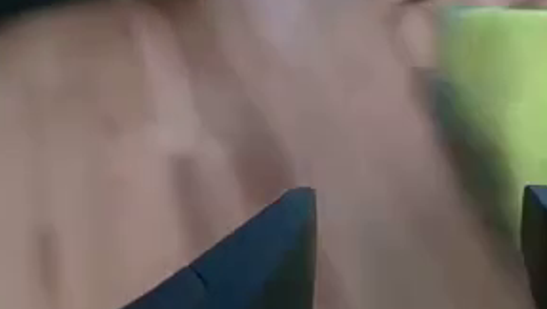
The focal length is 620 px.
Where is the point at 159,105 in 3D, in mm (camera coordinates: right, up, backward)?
(-92, 41, -532)

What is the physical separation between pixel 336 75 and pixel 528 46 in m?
0.21

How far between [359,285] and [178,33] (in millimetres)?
293

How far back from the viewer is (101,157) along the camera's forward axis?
51.3 centimetres

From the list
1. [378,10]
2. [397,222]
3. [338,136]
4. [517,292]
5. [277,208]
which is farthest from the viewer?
[378,10]

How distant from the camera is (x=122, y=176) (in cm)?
49.8

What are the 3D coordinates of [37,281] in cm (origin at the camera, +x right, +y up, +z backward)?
(-15.9, -8.6, -46.2)

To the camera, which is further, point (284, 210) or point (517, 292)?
point (517, 292)

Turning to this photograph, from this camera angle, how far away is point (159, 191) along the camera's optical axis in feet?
1.59

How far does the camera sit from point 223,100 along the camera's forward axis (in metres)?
0.52

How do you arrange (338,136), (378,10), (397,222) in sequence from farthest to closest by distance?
(378,10) → (338,136) → (397,222)

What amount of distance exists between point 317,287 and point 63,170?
8.89 inches

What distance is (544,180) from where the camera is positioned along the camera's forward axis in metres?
0.28

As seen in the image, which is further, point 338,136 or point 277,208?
point 338,136

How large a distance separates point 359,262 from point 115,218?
183mm

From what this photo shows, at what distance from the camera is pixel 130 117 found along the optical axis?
53.1 cm

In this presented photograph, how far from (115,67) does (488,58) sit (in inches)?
14.07

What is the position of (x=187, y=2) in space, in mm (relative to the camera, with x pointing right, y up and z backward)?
(-79, 144, -598)

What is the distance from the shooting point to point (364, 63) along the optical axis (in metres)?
0.51

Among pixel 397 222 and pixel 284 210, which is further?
pixel 397 222

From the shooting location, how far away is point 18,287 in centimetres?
46.2

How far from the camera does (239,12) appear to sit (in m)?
0.58

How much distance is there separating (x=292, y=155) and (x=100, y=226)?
0.15 m
